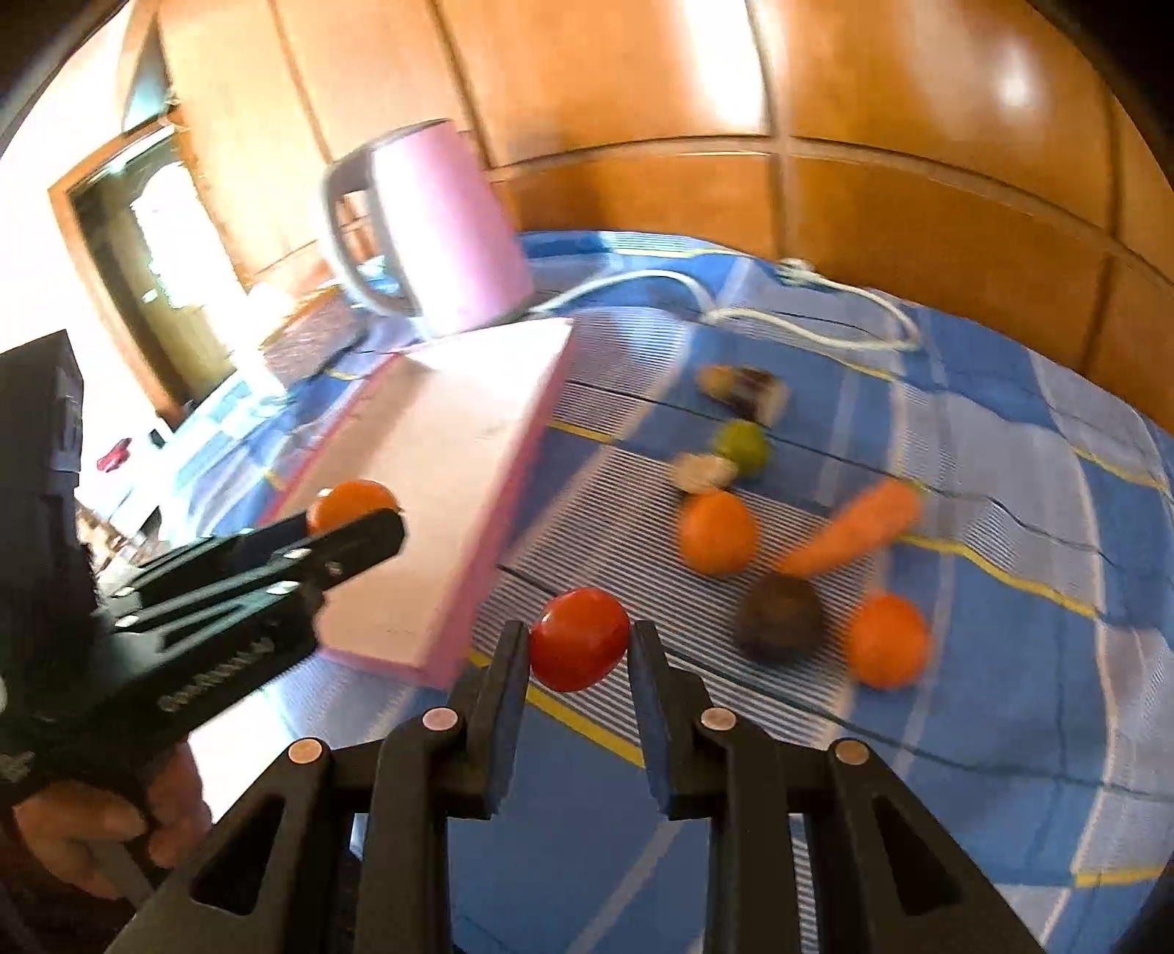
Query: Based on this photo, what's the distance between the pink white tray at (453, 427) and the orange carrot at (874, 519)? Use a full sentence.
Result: Taking depth into account, the pink white tray at (453, 427) and the orange carrot at (874, 519) are 11.2 inches apart.
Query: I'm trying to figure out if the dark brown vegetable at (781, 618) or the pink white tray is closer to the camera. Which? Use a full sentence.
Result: Of the dark brown vegetable at (781, 618) and the pink white tray, nearest the camera position is the dark brown vegetable.
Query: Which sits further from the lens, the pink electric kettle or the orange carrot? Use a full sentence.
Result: Of the orange carrot and the pink electric kettle, the one with the larger depth is the pink electric kettle.
